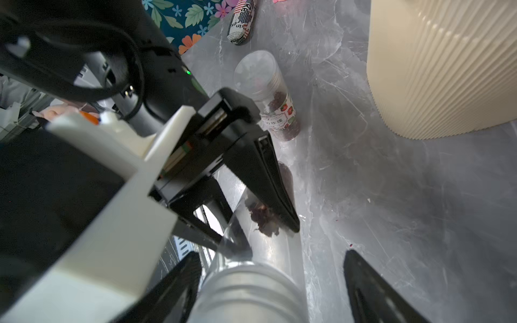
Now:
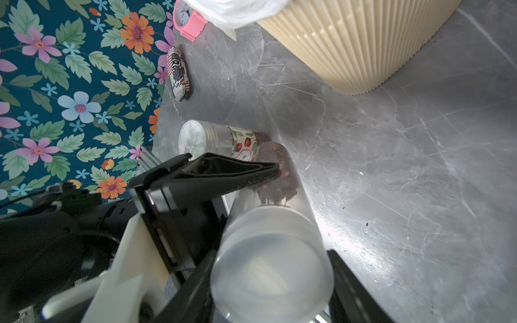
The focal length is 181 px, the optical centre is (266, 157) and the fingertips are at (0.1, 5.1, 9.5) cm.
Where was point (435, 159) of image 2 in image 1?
[437, 222]
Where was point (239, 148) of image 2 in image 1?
[283, 109]
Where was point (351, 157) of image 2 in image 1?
[367, 182]
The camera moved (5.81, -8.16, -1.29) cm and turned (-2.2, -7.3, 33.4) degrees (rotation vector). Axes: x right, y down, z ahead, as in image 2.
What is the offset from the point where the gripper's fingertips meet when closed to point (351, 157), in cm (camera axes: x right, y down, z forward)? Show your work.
Match in image 1: (367, 182)
Lens distortion: small
With the camera's turn undone = (367, 182) rotated by (2.2, 7.3, -33.4) degrees = (393, 105)
Shift in y = 105 - 157 = -52 px
Pixels from centre = 105 - 157 = -52 px
Depth = (focal length × move down - pixels from centre × move ahead) / shift = (181 × (-8.16) - (-52) × (-1.29)) / (-52) = (-1476.96 - 67.08) / (-52) = -1544.04 / (-52) = 29.7 cm
Right of the camera = (x - centre x) × depth / focal length = (351 - 266) × 29.7 / 181 = 13.9 cm
Down from the camera = (y - centre y) × depth / focal length = (157 - 157) × 29.7 / 181 = 0.0 cm
Offset = (right, down, depth) - fingertips = (13.9, 0.0, 29.7) - (0.1, 5.1, 9.5) = (13.8, -5.1, 20.2) cm
If I closed now, would that point be between the fingertips? no
